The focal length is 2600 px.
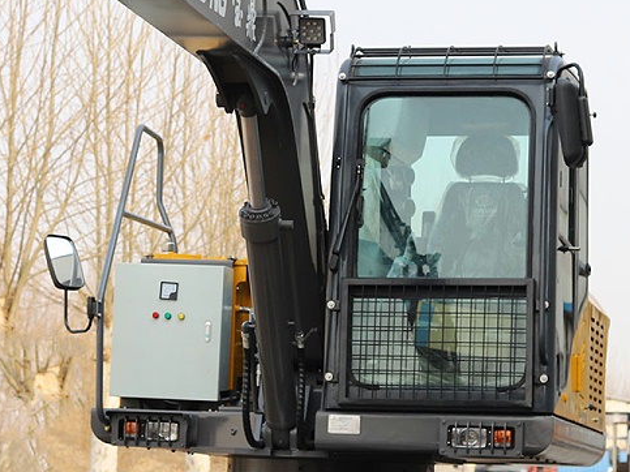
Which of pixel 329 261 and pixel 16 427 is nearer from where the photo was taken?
pixel 329 261

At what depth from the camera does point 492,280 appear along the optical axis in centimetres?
1278

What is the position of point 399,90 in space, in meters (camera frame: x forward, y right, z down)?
(13.62, 0.44, -0.76)

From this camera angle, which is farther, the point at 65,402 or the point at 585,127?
the point at 65,402

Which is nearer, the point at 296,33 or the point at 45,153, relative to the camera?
the point at 296,33

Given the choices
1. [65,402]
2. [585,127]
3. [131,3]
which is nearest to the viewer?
[131,3]

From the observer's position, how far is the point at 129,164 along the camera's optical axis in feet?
45.2

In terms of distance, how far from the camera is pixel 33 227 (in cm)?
3843

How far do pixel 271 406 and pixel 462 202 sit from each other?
55.1 inches

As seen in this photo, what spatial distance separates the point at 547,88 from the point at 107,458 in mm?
26790

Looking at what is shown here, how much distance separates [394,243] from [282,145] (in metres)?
0.76

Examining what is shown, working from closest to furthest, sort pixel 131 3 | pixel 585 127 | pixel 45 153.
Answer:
pixel 131 3 < pixel 585 127 < pixel 45 153

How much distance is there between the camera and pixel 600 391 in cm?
1552

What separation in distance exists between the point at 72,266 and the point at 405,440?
1.88 metres

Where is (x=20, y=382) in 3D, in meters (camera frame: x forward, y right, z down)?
(41.83, -4.75, 2.36)

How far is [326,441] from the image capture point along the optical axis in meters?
12.6

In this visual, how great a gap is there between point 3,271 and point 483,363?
1019 inches

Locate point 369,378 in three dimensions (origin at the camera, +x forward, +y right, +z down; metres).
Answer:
(12.90, 0.27, 0.71)

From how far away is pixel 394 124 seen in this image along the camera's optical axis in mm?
13565

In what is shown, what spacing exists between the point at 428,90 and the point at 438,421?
193 centimetres

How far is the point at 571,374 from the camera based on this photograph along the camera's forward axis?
43.7 feet

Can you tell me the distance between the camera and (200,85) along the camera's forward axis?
4382cm

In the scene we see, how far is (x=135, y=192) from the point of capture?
41215 millimetres
